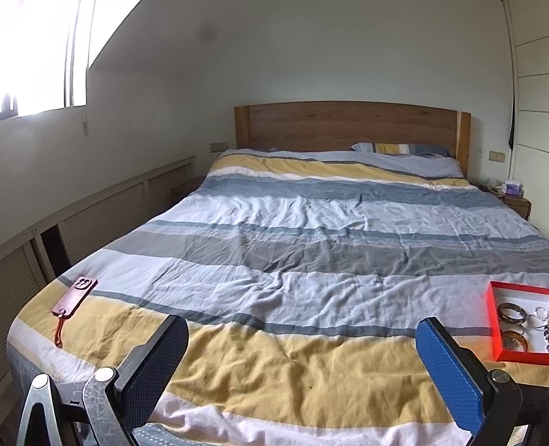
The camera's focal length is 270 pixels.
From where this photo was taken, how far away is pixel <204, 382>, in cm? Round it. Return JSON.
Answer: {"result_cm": 34}
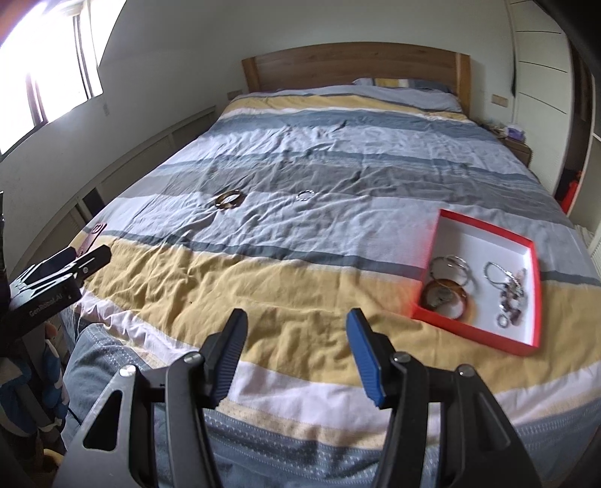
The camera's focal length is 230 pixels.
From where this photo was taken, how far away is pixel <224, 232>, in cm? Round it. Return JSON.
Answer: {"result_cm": 45}
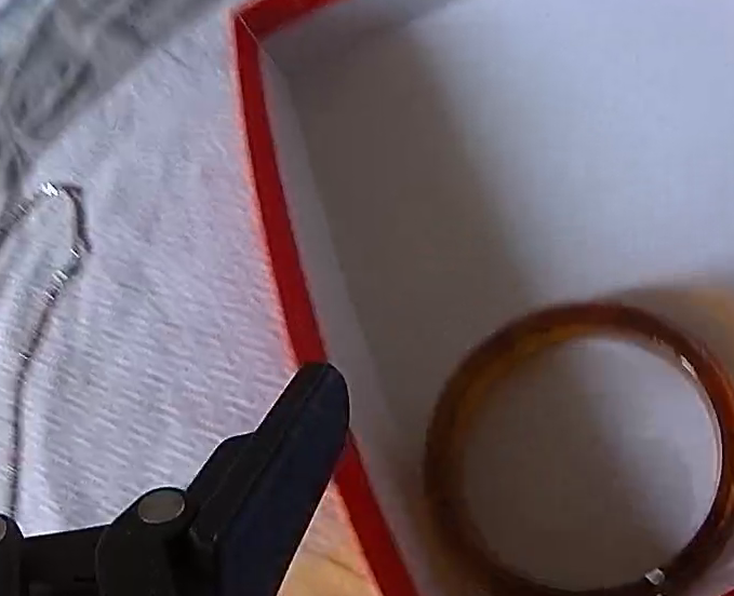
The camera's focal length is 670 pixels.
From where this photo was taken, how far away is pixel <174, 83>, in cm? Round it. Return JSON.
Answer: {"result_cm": 27}
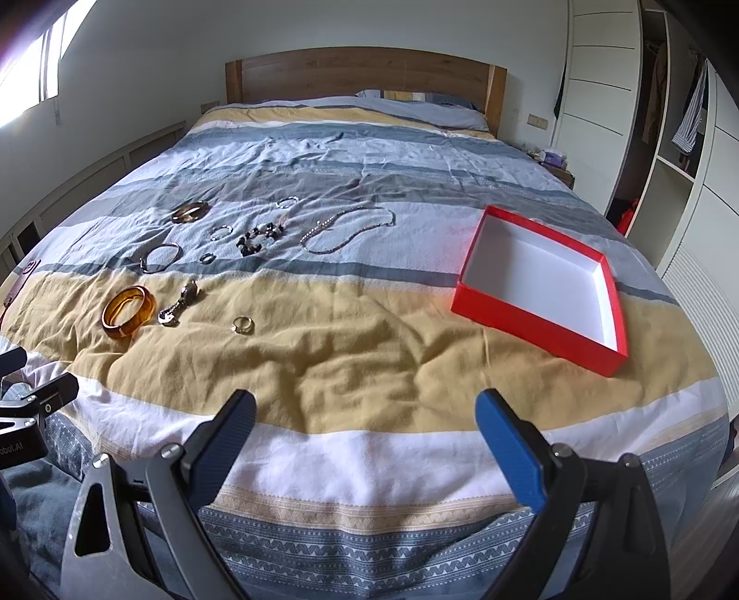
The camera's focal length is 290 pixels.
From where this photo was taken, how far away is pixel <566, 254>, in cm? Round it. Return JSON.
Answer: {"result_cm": 34}
